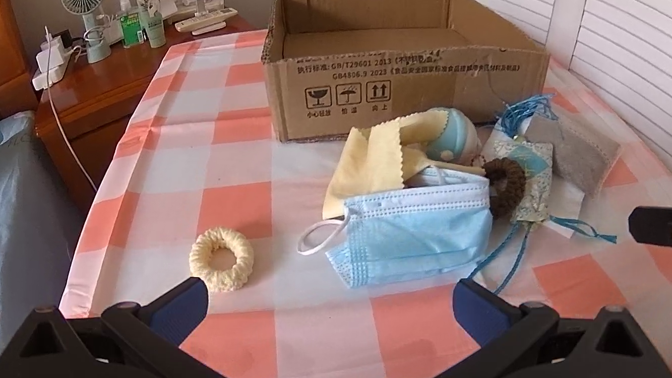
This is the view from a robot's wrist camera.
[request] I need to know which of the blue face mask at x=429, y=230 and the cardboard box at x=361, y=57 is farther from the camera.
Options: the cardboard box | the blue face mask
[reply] the cardboard box
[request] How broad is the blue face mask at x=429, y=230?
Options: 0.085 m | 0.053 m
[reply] 0.053 m
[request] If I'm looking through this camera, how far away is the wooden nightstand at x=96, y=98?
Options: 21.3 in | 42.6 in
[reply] 21.3 in
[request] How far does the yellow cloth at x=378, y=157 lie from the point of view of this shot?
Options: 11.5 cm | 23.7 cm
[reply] 23.7 cm
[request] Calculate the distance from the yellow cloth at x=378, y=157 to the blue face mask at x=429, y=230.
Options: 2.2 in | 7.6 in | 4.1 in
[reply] 2.2 in
